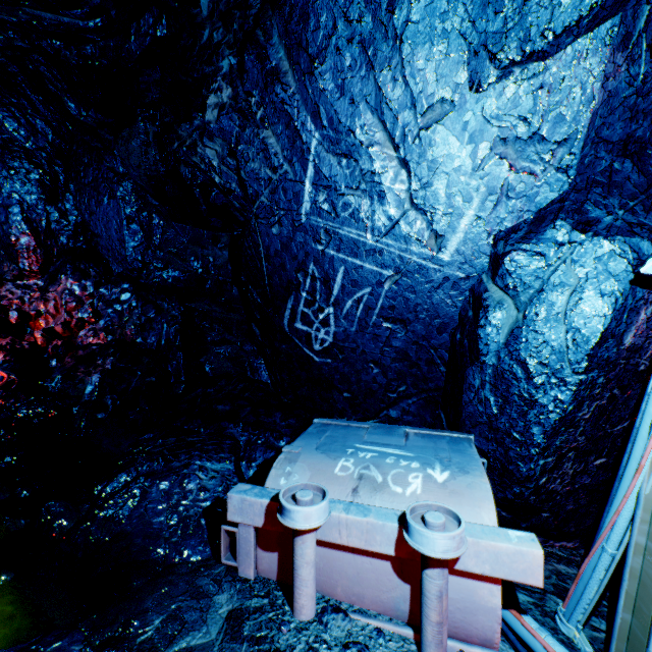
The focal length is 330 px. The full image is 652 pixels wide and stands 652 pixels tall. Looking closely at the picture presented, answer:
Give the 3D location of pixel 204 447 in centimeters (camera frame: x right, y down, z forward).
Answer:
(-108, 108, 289)

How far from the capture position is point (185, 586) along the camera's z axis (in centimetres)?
184

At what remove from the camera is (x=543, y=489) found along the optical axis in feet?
7.73

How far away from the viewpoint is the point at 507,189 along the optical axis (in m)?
2.20

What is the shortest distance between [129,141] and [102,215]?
1.66 meters

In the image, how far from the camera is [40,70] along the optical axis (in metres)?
4.27

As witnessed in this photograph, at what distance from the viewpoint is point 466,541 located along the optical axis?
1477 millimetres

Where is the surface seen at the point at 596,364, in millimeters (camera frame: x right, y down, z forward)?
(1661, 235, 2002)

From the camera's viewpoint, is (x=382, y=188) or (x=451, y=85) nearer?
(x=451, y=85)

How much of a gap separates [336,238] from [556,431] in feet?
6.94

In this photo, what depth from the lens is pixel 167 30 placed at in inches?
130

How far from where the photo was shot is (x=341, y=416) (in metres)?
3.68

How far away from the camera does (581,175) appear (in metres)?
2.04

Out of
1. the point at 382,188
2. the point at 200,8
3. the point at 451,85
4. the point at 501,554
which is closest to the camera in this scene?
the point at 501,554

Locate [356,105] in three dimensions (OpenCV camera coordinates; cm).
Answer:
(21, -151, 224)

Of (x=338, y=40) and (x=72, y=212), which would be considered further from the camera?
(x=72, y=212)

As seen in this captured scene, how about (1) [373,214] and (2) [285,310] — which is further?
(2) [285,310]

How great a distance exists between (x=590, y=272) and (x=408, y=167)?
1338 millimetres

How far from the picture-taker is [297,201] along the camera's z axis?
270 cm

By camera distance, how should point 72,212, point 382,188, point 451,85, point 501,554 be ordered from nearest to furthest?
point 501,554
point 451,85
point 382,188
point 72,212

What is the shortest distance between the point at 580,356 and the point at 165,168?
4.18 m

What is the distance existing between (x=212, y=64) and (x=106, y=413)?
3.46 metres

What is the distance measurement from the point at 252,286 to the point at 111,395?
2009mm
